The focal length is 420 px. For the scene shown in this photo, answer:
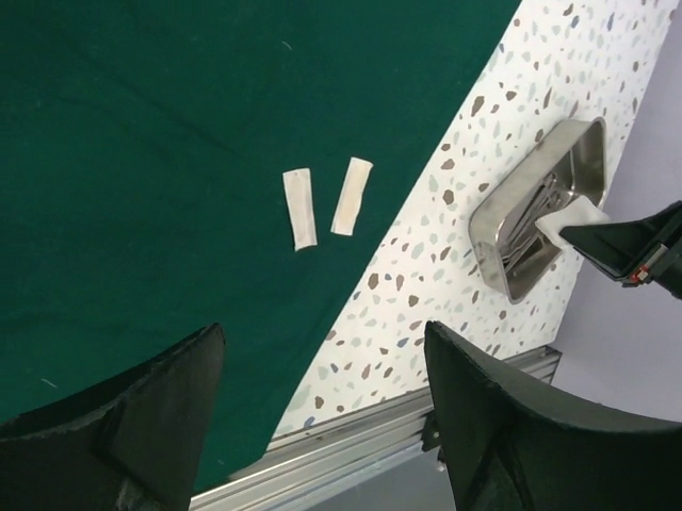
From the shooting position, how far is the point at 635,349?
2.406 feet

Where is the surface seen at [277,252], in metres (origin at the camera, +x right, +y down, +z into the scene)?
(-0.060, -0.005, 0.356)

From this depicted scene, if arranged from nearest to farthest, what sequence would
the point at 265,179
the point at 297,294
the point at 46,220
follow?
the point at 46,220 → the point at 265,179 → the point at 297,294

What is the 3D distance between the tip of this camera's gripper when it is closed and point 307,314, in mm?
256

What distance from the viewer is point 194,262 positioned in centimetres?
31.5

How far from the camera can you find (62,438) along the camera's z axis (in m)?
0.061

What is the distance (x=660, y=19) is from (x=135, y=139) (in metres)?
0.754

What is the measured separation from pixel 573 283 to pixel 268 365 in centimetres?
63.1

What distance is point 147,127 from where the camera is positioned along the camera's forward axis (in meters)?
0.264

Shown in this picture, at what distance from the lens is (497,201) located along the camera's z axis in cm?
50.1

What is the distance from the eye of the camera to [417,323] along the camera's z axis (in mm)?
519

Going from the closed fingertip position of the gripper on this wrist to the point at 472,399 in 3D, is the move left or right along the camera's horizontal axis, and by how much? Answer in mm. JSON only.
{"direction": "right", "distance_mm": 37}

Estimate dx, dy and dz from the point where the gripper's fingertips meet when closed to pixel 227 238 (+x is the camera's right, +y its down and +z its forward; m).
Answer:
(-0.086, -0.040, 0.177)

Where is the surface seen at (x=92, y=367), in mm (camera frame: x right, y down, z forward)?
(-183, 78, 295)

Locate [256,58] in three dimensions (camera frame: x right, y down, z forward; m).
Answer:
(-0.064, -0.140, 0.288)

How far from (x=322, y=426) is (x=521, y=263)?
36.5cm

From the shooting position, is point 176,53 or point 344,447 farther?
point 344,447

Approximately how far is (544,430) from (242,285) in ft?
1.008

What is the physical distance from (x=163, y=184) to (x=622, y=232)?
0.469 meters

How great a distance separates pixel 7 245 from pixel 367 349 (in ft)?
1.128

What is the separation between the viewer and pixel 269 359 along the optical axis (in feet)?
1.282

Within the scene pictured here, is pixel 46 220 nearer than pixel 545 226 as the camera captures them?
Yes

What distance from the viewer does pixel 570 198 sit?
63.6 cm

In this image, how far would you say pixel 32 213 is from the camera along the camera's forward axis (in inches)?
9.60

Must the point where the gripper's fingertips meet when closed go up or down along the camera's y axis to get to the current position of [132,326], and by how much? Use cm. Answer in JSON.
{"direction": "down", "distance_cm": 2.5}

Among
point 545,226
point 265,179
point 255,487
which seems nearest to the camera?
point 265,179

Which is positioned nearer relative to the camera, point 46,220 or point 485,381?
point 485,381
